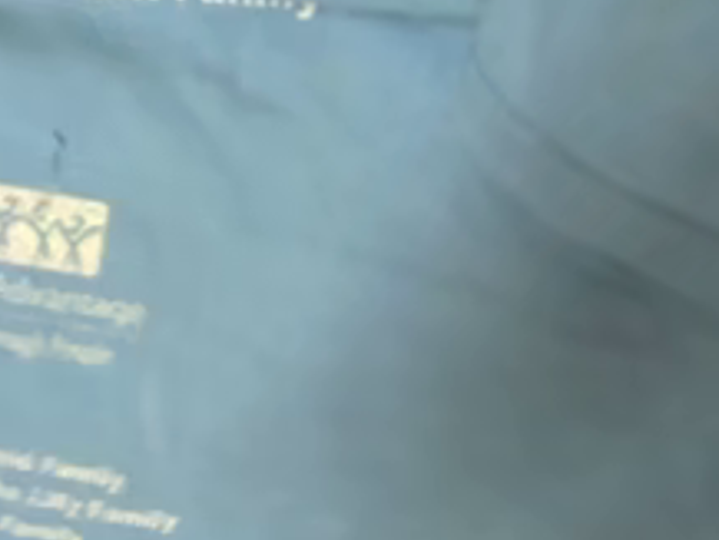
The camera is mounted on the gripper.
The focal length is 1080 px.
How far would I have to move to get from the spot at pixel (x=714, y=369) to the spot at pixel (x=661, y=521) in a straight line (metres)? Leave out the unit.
0.035
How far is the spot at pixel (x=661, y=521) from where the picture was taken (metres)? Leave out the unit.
0.223
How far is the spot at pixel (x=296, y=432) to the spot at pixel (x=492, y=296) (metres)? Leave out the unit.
0.055
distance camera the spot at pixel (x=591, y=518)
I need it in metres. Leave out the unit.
0.228
